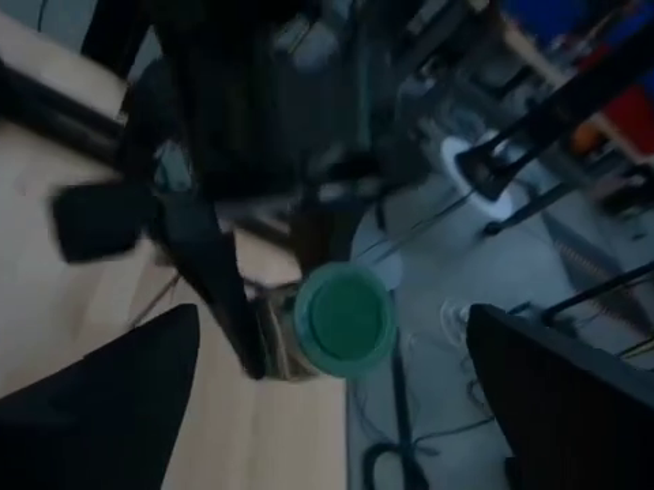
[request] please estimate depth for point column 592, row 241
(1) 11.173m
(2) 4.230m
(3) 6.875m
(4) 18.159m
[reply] (2)
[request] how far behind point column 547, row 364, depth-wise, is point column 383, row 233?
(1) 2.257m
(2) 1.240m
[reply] (1)
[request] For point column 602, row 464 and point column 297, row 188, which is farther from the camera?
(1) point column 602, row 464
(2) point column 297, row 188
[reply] (2)
